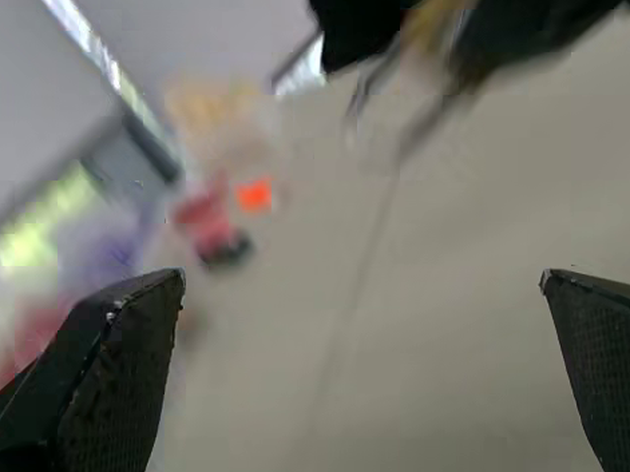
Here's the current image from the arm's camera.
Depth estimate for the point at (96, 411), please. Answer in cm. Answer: 6.4
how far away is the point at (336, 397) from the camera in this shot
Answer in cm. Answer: 29.0
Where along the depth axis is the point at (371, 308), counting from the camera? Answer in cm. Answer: 33.3
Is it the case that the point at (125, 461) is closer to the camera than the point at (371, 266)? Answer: Yes.
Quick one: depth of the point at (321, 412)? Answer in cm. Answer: 28.8
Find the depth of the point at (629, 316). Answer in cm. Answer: 7.5
